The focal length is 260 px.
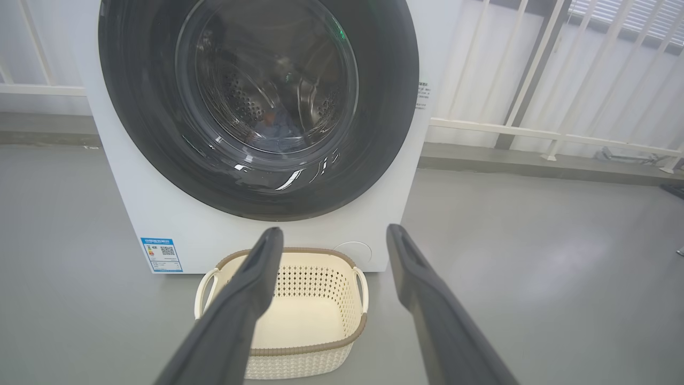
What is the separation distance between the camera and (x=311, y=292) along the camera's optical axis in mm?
578

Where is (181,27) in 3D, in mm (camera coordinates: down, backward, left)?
(-222, -345, 220)

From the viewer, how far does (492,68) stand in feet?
4.061

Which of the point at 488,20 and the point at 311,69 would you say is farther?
the point at 488,20

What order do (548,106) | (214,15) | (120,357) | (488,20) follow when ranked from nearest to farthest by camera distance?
(214,15)
(120,357)
(488,20)
(548,106)

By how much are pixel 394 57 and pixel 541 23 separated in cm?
130.9

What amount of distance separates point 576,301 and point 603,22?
4.509 feet

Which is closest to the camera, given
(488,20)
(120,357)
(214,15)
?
(214,15)

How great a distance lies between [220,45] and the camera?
0.393 meters

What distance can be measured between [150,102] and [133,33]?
93 mm

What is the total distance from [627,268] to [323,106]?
1.119 m

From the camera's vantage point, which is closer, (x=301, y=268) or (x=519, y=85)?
(x=301, y=268)

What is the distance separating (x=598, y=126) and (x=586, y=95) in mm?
282

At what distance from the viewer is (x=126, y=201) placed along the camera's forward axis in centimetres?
46.5

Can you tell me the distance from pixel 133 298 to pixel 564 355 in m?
0.932

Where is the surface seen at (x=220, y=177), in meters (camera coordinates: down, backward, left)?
(-0.017, -0.443, 0.208)

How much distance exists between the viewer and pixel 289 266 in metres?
0.549

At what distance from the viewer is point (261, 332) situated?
1.663ft

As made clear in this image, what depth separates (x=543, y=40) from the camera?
1.179 meters

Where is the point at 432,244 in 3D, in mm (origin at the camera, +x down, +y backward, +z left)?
(178, -807, -285)

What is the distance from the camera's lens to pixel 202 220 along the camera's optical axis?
507 millimetres

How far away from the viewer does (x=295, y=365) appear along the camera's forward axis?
377 mm

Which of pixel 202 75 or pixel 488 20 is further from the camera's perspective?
pixel 488 20
